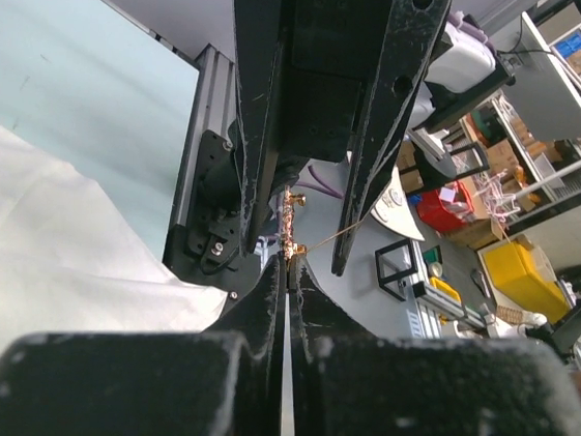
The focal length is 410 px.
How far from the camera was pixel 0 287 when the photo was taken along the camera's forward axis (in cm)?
29.3

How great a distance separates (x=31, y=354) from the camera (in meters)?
0.034

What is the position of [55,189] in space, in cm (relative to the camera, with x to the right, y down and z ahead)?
(-20.5, -2.5, 35.2)

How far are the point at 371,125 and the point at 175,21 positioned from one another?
23.16 inches

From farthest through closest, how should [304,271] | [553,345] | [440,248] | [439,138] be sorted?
[440,248]
[439,138]
[553,345]
[304,271]

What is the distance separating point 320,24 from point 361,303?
1.708 ft

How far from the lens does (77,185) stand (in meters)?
0.366

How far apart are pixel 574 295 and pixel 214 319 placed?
5.233 meters

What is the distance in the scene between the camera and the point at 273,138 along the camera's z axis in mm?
185

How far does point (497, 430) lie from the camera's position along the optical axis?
30mm

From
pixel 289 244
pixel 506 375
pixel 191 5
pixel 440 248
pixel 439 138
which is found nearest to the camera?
pixel 506 375

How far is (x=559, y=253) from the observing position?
14.738 feet

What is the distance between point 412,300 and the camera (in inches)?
30.01

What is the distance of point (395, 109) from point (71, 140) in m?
0.350

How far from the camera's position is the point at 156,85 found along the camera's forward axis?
21.04 inches

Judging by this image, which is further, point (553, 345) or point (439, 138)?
point (439, 138)

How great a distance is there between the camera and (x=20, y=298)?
298 millimetres

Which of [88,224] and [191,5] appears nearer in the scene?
[88,224]

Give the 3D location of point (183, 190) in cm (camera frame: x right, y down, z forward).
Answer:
(-12.4, -3.2, 47.0)

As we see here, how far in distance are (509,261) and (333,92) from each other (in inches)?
178.78

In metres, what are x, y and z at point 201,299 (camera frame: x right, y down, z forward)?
(-0.084, 0.077, 0.381)
